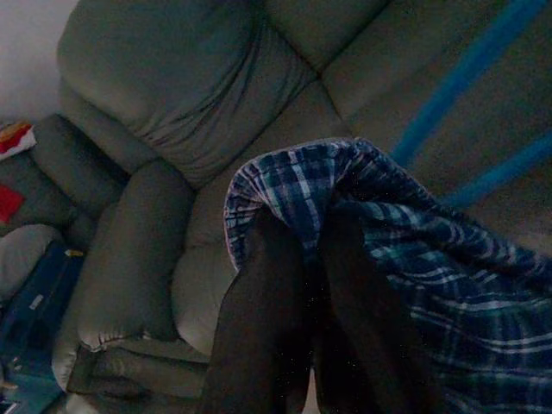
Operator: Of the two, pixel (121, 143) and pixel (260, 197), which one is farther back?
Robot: My answer is pixel (121, 143).
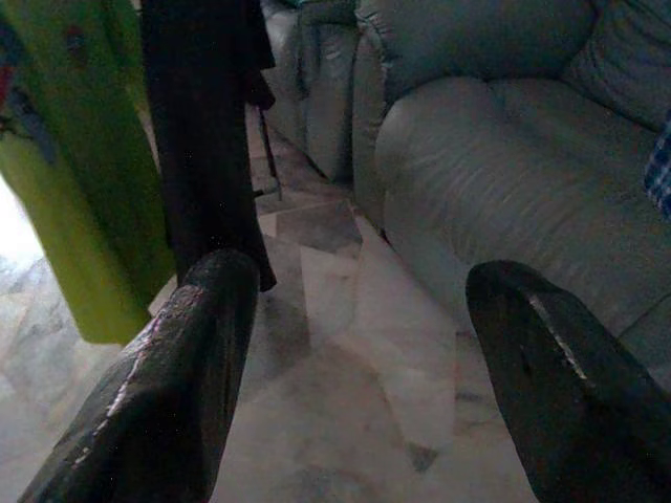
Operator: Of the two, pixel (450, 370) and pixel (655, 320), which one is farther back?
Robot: My answer is pixel (450, 370).
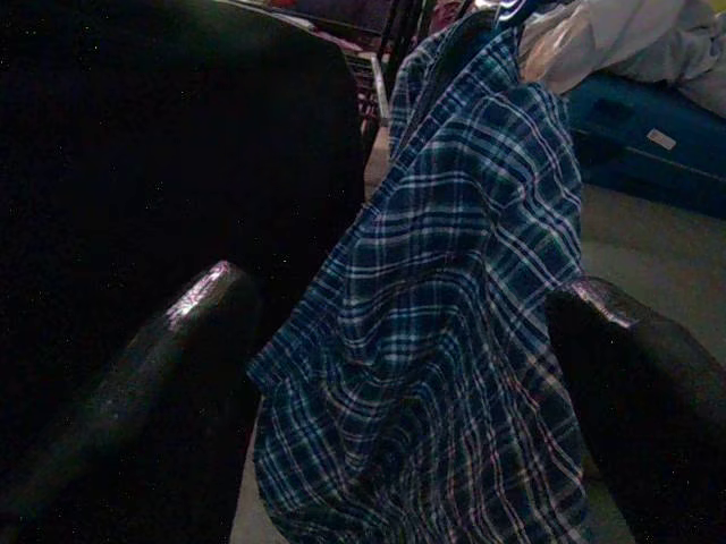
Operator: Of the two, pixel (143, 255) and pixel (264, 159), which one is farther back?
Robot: My answer is pixel (264, 159).
